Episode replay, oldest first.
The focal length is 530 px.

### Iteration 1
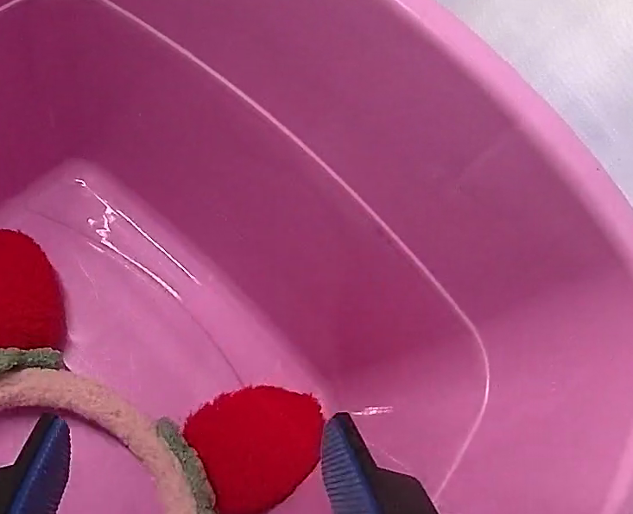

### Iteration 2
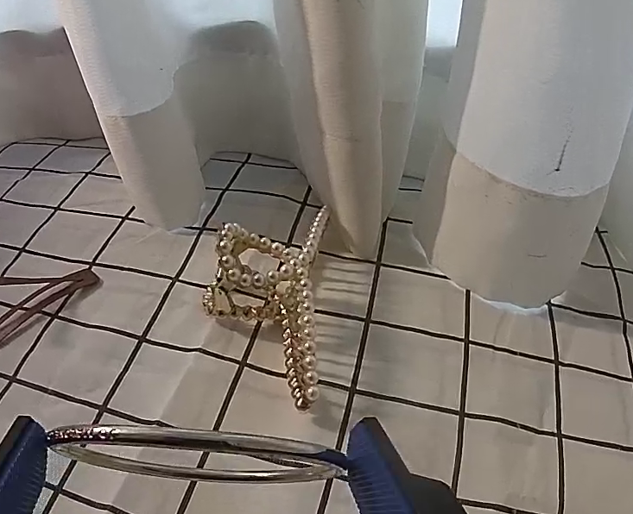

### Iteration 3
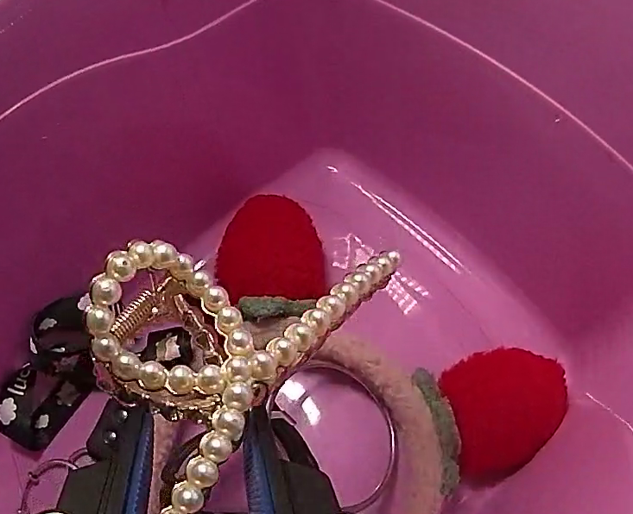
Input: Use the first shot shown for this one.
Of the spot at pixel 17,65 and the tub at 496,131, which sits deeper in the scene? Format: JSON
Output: {"answer": "spot at pixel 17,65"}
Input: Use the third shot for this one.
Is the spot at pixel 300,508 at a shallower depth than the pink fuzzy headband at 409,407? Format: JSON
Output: {"answer": true}
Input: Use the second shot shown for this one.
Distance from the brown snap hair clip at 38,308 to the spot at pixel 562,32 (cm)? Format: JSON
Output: {"answer_cm": 25.1}
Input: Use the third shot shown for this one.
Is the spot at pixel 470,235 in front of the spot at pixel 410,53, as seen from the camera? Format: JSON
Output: {"answer": false}
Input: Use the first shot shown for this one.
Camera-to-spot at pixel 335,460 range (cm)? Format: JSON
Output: {"answer_cm": 10.8}
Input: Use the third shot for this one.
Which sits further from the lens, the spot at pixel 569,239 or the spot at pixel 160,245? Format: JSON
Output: {"answer": "spot at pixel 569,239"}
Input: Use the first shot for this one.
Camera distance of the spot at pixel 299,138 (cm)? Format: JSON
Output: {"answer_cm": 16.5}
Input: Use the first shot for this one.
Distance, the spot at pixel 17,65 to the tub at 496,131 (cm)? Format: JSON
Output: {"answer_cm": 17.3}
